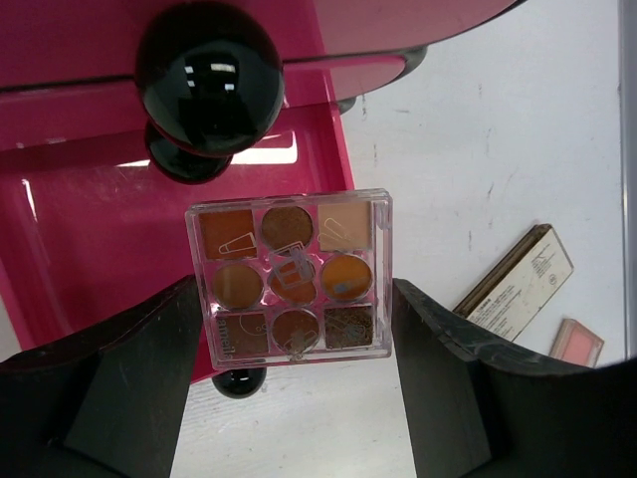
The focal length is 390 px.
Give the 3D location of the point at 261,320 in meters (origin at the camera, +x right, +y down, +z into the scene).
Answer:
(-0.018, 0.028, 0.144)

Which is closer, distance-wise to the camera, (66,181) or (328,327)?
(328,327)

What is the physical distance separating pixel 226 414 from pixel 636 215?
1.358ft

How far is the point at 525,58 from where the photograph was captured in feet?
1.045

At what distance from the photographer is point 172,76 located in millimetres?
74

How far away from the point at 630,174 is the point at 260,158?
366 millimetres

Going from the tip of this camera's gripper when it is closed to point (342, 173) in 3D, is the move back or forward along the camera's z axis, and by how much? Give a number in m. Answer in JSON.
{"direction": "forward", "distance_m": 0.067}

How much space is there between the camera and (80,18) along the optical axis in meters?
0.071

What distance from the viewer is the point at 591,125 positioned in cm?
35.0

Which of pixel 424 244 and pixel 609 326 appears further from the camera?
pixel 609 326

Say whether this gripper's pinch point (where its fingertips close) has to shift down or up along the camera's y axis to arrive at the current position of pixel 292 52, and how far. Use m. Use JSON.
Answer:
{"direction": "up", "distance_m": 0.070}

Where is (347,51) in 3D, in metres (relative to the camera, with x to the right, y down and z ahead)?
(0.011, -0.059, 0.119)

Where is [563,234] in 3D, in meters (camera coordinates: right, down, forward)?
(0.222, -0.007, 0.340)

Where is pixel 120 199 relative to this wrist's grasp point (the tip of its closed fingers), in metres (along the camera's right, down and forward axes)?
(-0.095, -0.039, 0.055)

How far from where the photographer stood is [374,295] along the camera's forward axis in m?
0.145

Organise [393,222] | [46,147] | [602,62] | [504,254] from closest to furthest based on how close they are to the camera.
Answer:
[46,147] < [393,222] < [504,254] < [602,62]

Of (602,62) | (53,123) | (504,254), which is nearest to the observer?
(53,123)

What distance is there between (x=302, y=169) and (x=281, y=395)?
143 millimetres

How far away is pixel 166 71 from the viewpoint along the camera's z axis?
74mm

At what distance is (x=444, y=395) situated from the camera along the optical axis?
86 millimetres

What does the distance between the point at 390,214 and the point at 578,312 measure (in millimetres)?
310

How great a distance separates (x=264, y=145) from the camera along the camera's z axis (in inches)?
9.02

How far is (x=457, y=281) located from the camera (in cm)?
29.8

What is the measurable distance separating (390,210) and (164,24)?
0.090 m

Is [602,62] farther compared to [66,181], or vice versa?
[602,62]

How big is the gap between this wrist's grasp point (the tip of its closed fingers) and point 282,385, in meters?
0.126

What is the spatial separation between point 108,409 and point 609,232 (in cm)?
43.1
